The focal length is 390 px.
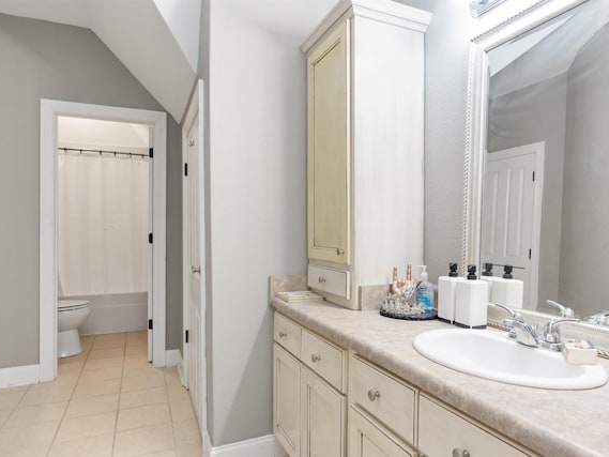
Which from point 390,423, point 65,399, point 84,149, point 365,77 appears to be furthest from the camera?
point 84,149

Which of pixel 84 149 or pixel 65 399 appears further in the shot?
pixel 84 149

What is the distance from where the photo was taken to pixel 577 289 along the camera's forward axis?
1.13 meters

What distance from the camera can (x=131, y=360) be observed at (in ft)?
11.1

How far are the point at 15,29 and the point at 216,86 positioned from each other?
2160 millimetres

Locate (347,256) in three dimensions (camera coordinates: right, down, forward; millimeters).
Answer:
(180, 117, 1625)

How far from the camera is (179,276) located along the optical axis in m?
3.32

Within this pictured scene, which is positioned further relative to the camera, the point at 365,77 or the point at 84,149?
the point at 84,149

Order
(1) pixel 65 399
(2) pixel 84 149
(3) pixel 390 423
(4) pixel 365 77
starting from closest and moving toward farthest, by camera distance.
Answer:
(3) pixel 390 423 < (4) pixel 365 77 < (1) pixel 65 399 < (2) pixel 84 149

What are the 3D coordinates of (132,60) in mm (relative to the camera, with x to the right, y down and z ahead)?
(-1269, -1238, 2874)

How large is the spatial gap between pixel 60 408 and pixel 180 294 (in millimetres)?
1104

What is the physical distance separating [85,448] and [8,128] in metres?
2.28

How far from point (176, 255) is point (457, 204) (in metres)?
2.46

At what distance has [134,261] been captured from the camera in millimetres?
4403

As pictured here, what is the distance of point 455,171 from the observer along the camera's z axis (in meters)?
1.58

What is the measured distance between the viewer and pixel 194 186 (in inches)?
97.0

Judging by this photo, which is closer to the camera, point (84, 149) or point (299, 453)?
point (299, 453)

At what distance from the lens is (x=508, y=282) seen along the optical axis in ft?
4.40

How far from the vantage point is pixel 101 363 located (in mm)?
3297

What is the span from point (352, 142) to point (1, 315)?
289 cm

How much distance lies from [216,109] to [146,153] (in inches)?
117

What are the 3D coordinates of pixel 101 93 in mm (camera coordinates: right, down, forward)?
(-1606, -1066, 3085)

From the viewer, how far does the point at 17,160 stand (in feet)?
9.43
